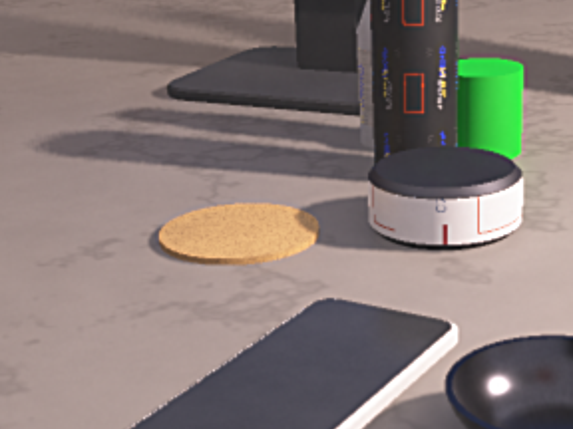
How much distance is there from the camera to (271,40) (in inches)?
47.23

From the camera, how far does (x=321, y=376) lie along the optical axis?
1.638 ft

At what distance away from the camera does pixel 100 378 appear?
52.7 centimetres

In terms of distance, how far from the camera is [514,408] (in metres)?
0.471

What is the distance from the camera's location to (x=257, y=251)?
65.1 centimetres

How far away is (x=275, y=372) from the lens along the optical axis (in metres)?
0.505

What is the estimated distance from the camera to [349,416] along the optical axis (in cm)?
46.6
